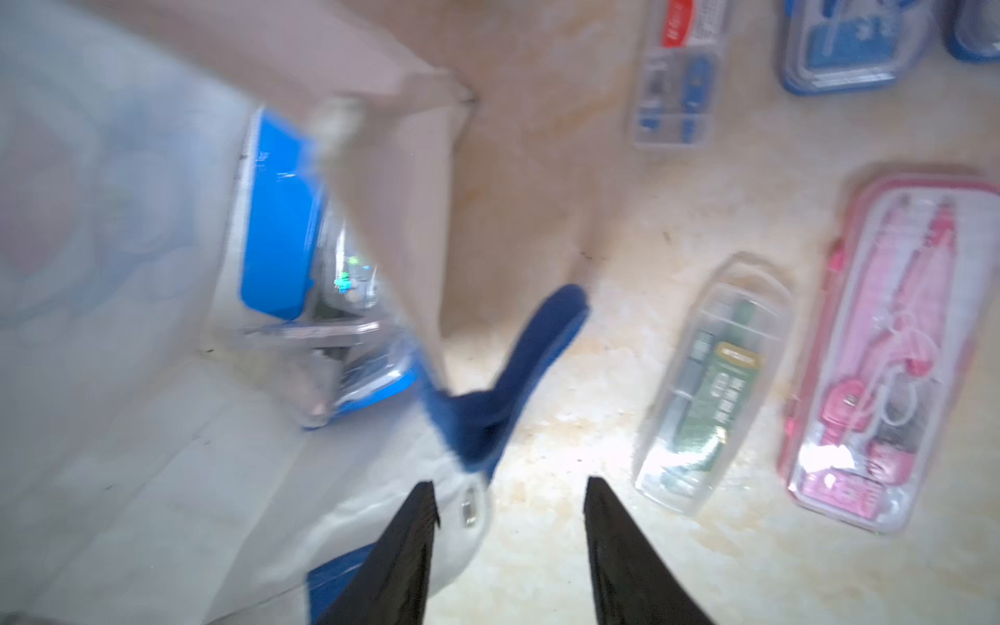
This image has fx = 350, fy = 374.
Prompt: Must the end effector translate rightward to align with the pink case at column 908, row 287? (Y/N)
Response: Y

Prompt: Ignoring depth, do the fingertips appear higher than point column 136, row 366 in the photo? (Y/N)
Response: N

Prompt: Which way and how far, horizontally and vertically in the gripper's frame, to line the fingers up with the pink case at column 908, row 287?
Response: 188 millimeters to the right; 24 millimeters up

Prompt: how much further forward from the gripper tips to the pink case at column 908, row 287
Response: Around 88 millimeters

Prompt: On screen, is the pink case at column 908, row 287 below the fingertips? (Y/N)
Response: N

